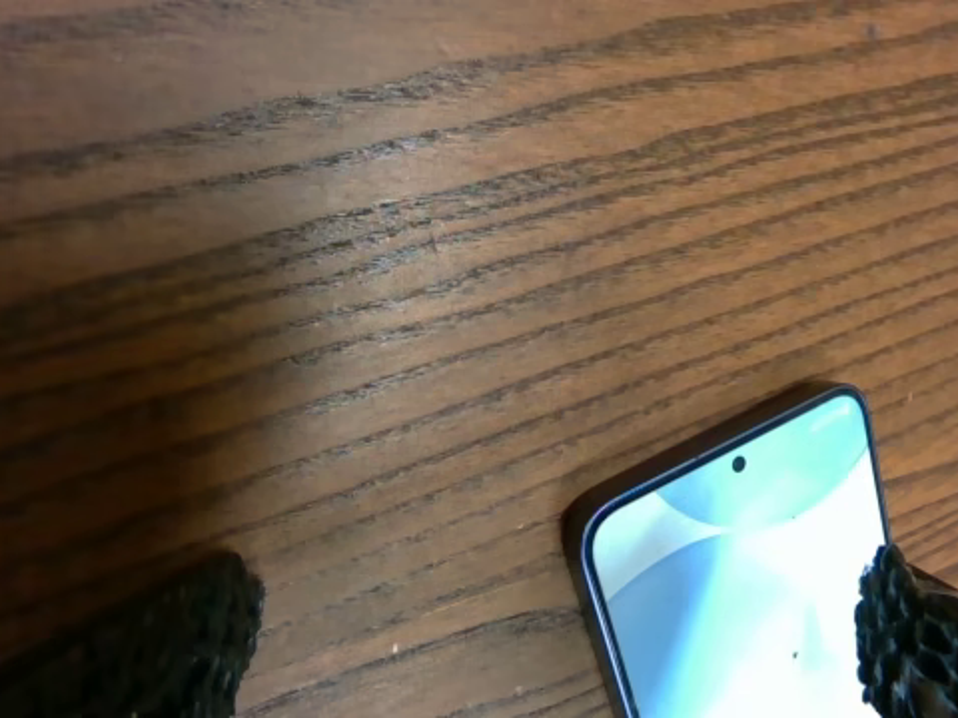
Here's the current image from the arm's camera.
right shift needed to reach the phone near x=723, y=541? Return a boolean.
true
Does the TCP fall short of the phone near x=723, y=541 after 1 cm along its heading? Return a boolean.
true
